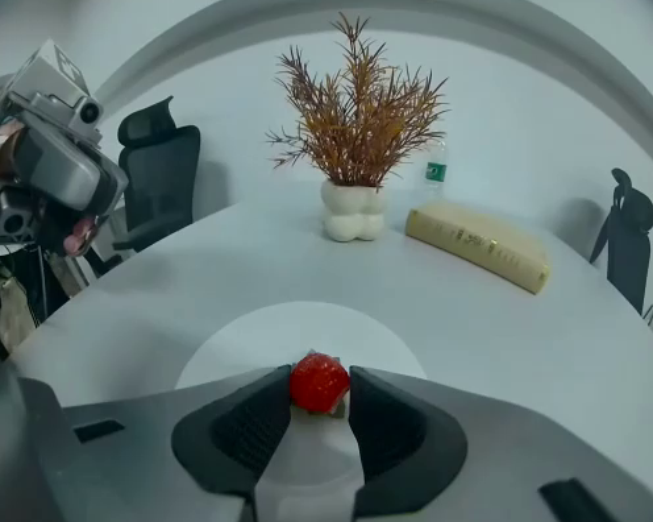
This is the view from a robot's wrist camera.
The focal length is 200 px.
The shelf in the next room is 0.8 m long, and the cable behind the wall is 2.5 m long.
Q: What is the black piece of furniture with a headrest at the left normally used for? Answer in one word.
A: Sitting
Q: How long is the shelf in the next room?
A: 0.8 m
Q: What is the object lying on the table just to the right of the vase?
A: It is a thick, pale yellow book-like object with writing along its side.
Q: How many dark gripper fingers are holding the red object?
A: Two fingers
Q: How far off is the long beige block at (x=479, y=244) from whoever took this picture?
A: 241 millimetres
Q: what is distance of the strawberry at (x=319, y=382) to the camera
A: 102 millimetres
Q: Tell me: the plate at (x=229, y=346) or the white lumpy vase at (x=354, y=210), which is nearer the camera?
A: the plate
